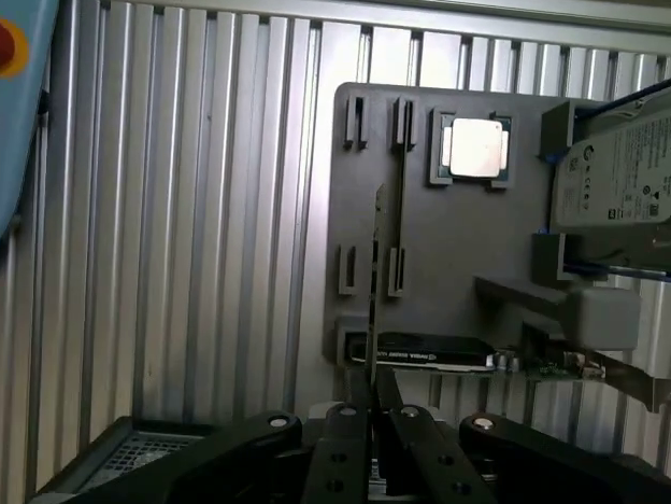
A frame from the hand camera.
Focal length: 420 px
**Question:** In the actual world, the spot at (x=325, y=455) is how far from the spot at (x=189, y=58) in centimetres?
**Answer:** Around 32.3 cm

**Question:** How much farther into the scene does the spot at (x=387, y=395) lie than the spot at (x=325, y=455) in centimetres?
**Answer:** Around 3.8 cm

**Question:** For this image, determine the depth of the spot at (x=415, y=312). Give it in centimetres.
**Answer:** Around 33.0 cm

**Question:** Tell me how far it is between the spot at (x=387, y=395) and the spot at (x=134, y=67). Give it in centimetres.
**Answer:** Around 31.8 cm

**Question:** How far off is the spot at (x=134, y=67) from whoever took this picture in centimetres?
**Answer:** Around 32.1 cm

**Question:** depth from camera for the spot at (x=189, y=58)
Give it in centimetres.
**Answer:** Around 32.4 cm

